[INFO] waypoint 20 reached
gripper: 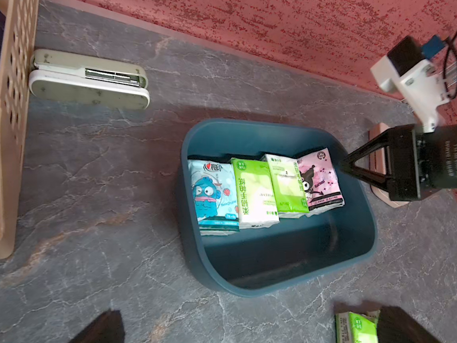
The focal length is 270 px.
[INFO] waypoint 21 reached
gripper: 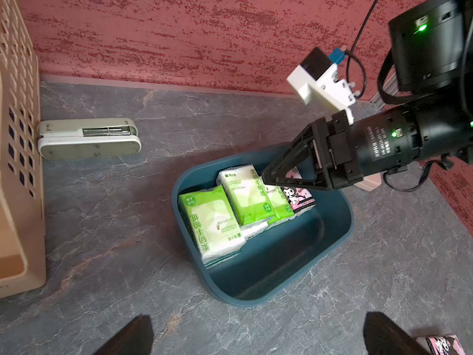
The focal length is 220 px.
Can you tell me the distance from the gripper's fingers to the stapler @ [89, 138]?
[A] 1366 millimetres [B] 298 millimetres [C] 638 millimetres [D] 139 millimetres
B

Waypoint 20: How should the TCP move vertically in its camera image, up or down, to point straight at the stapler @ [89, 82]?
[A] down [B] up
B

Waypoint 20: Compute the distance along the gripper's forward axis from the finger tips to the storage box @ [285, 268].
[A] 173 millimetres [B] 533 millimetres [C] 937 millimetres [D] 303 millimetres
A

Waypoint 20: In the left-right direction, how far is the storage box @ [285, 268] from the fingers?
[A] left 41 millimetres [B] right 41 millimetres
B

